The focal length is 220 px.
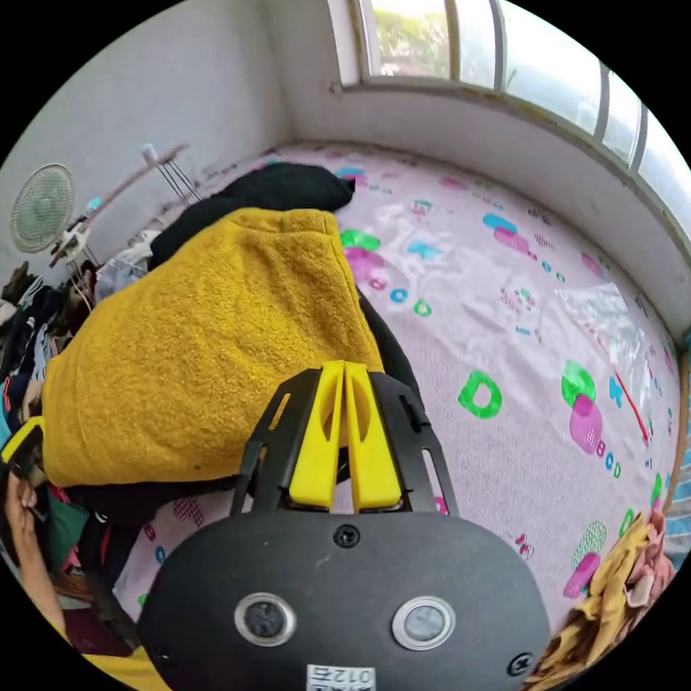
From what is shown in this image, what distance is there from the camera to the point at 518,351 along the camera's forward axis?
373 mm

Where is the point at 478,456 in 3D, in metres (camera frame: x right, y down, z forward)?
(0.213, 0.172, 0.292)

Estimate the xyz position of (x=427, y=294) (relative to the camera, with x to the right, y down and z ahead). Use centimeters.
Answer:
(17.4, -11.0, 45.1)

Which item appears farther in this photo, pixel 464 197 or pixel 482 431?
pixel 464 197

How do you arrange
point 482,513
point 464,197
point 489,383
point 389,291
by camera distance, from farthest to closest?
point 464,197 → point 389,291 → point 489,383 → point 482,513

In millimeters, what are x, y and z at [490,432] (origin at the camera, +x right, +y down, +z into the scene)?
(243, 140, 307)

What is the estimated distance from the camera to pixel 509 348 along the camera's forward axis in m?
0.378

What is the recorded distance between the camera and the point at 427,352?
38.6 cm

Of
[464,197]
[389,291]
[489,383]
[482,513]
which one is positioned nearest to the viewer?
[482,513]

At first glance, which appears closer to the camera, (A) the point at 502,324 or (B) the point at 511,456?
(B) the point at 511,456

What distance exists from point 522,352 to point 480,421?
185mm

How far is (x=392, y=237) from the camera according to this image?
1.807 feet

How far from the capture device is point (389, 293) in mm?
451

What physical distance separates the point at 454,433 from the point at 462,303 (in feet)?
0.879

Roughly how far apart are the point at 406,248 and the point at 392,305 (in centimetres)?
19.7

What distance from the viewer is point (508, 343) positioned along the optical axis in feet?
1.258

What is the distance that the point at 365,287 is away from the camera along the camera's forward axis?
0.459 m

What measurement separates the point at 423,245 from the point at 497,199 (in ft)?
1.914

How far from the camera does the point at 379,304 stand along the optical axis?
1.435 ft

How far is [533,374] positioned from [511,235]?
50.1 centimetres

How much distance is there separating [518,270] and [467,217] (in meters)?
0.256

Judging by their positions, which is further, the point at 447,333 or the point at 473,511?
the point at 447,333

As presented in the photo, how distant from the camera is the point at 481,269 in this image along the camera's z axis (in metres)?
0.485
